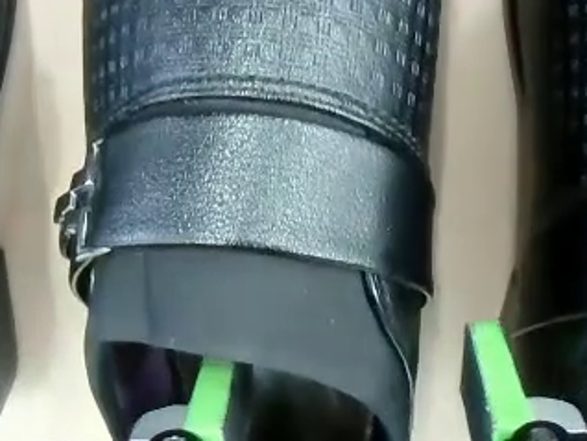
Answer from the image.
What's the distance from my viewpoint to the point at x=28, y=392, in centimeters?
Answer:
25 centimeters
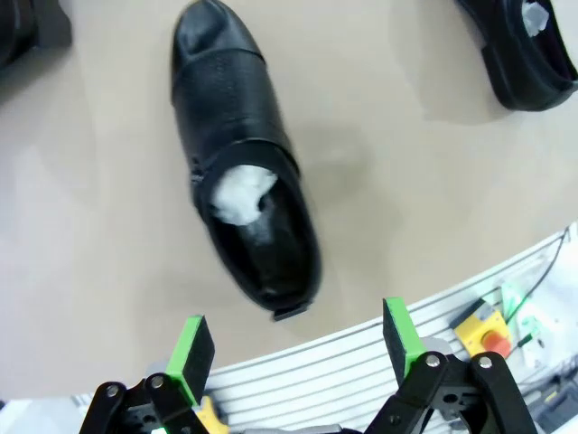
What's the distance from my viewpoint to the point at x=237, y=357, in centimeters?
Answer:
33 centimeters
